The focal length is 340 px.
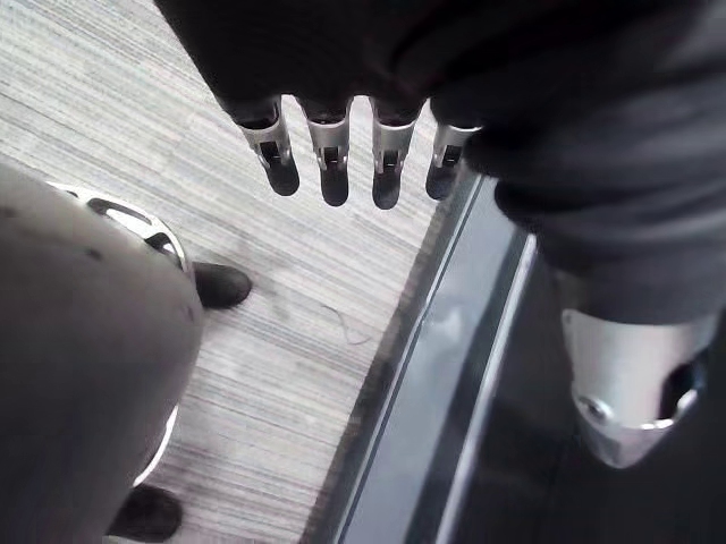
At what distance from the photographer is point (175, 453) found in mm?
500

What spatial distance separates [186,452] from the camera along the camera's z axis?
506mm

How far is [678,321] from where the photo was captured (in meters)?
0.07

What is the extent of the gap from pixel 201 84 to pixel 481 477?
74.7 cm

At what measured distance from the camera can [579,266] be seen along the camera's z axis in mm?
74

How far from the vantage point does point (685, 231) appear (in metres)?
0.06

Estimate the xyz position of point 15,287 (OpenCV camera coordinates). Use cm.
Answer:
(-12.8, 0.2, 12.2)

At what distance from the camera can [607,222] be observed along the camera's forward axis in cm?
6.4

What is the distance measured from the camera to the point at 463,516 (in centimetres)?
49.2

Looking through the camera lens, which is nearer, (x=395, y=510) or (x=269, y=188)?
(x=395, y=510)

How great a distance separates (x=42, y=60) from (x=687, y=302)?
0.75 metres

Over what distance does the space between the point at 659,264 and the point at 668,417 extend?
53 mm

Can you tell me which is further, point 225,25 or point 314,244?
point 314,244

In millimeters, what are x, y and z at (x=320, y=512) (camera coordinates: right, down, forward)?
(-85, 370, 555)

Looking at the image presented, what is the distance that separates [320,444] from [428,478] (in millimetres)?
184

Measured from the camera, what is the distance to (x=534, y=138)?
0.06m

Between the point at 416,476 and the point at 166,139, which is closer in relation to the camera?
the point at 416,476

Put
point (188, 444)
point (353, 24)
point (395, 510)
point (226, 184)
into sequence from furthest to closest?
point (226, 184), point (188, 444), point (395, 510), point (353, 24)

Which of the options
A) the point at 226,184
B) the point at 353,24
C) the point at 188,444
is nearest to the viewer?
the point at 353,24

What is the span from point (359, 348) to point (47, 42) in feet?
2.14

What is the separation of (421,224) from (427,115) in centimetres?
22.8

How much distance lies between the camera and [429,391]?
0.50 meters

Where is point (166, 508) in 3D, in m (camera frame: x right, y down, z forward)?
(-0.289, 0.317, 0.483)
